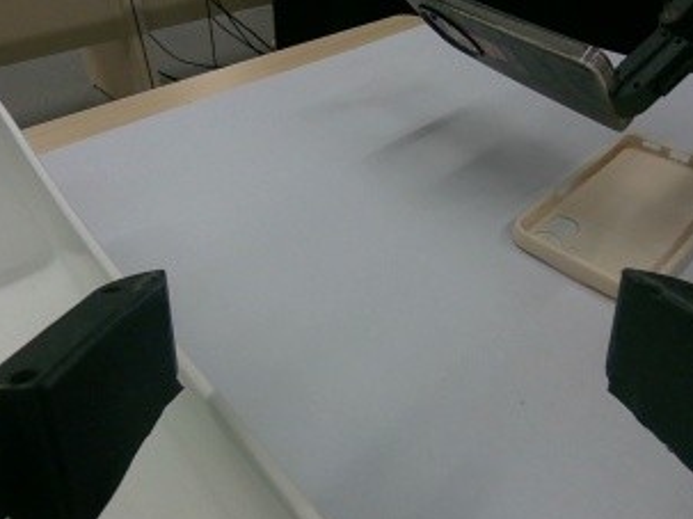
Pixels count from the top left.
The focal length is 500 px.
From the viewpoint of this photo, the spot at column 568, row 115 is 419 millimetres away.
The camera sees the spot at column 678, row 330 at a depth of 79 millimetres.
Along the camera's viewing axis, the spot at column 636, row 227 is 302 millimetres out.
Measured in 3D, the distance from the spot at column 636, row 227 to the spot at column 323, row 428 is 230 millimetres.
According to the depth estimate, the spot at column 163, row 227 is 299 millimetres from the camera.
